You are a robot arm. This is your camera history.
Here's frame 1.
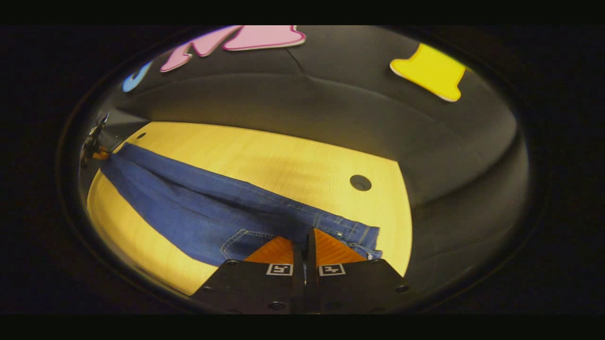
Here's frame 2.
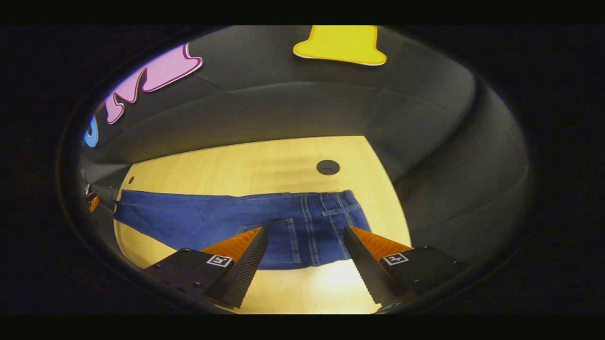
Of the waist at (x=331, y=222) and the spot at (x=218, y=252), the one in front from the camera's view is the spot at (x=218, y=252).
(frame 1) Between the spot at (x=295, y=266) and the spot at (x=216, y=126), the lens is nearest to the spot at (x=295, y=266).
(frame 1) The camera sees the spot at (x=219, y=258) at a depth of 0.136 m.
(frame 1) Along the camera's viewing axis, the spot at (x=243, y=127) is 0.398 m out.
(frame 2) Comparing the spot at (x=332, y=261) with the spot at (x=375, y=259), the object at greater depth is the spot at (x=332, y=261).
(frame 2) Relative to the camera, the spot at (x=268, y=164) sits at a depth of 0.342 m.
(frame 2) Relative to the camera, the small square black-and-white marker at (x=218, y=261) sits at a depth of 0.067 m.
